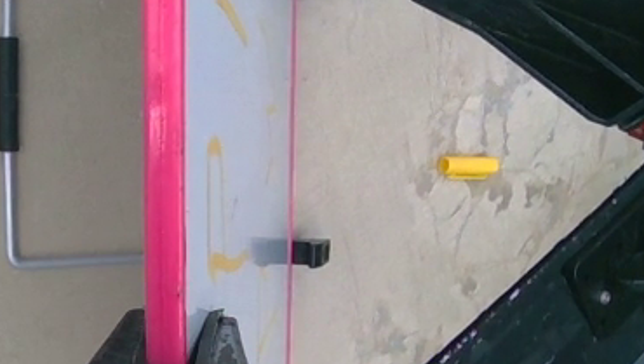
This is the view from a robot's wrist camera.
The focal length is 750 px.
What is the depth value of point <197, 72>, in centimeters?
11.9

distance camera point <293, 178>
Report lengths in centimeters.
43.0

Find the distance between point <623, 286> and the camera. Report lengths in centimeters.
58.9

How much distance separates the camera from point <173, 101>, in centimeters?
10.6

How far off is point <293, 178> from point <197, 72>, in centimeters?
31.1

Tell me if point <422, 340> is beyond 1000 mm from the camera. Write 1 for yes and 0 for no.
0

